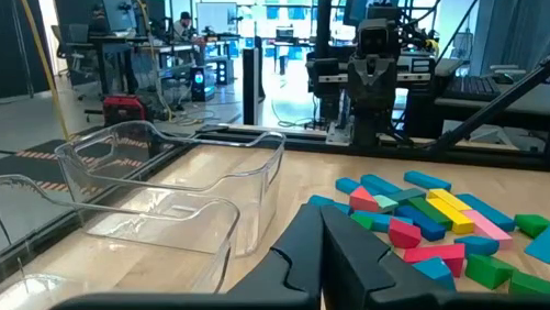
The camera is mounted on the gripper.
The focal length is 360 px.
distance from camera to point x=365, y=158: 71.6 cm
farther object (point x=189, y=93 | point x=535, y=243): point x=189, y=93
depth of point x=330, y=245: 8.1 cm
